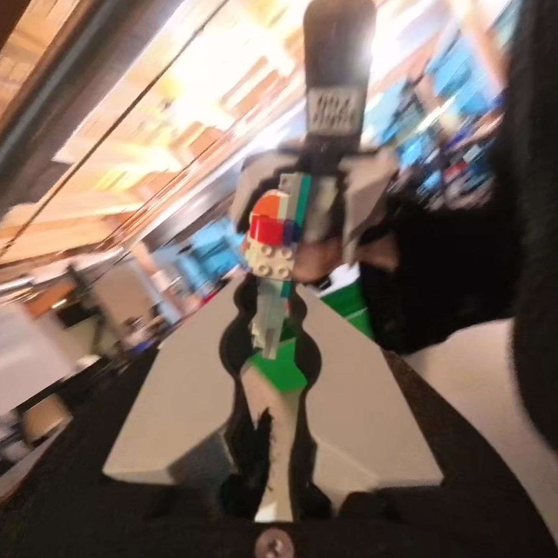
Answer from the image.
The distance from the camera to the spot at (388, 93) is 530.0 centimeters.
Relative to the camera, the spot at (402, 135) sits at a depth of 526.1 centimeters.
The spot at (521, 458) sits 27.2 centimeters from the camera.
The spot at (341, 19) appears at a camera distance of 22.6 centimeters.
